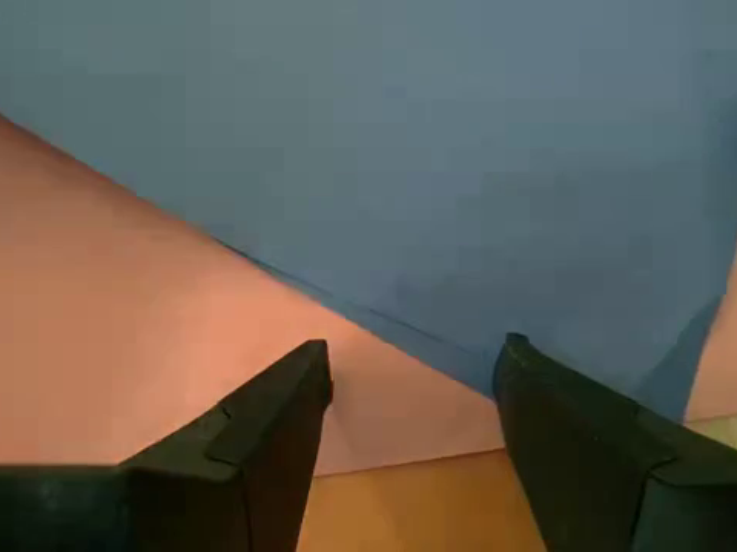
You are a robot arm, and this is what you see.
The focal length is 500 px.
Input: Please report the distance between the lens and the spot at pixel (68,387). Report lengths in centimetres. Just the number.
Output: 11.9
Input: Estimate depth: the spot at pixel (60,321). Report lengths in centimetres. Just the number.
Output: 12.1
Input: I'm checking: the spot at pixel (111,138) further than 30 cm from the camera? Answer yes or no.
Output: no
